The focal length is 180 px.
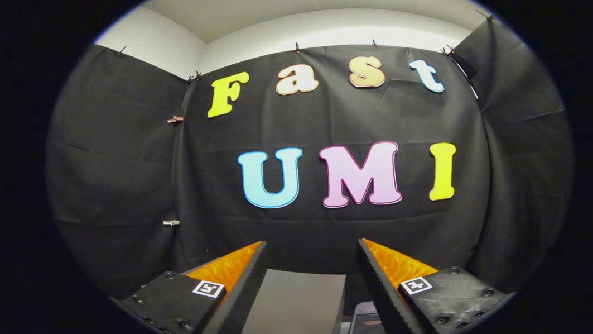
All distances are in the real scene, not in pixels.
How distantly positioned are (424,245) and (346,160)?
0.650m

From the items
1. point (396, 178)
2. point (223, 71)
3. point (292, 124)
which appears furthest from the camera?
point (223, 71)

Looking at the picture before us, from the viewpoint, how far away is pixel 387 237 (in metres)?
0.700

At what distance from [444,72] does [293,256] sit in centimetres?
154.1

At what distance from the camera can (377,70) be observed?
0.785m

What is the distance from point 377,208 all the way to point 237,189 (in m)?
0.713

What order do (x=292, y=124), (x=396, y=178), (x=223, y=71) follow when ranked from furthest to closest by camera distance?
(x=223, y=71)
(x=292, y=124)
(x=396, y=178)

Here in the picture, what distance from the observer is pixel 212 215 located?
3.165 ft

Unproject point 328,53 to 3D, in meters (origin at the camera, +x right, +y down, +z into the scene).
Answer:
(0.173, -0.786, 0.867)

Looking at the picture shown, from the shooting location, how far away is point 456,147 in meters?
0.640

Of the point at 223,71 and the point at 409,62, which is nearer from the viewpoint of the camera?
the point at 409,62

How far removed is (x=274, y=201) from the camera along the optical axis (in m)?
0.867

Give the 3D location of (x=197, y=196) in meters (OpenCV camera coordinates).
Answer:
(-0.634, 0.216, 1.006)

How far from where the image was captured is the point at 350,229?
75.6 centimetres

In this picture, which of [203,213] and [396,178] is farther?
[203,213]

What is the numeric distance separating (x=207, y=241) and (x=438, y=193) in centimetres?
135.8

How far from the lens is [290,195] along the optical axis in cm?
84.9

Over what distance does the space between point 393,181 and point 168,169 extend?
1346 mm

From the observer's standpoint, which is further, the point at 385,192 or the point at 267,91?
the point at 267,91

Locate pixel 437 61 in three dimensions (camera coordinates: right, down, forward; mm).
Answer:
(891, -799, 675)

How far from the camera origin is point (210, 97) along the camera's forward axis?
1062mm

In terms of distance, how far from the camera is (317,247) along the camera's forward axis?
78.8cm

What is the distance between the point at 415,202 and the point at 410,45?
1162mm
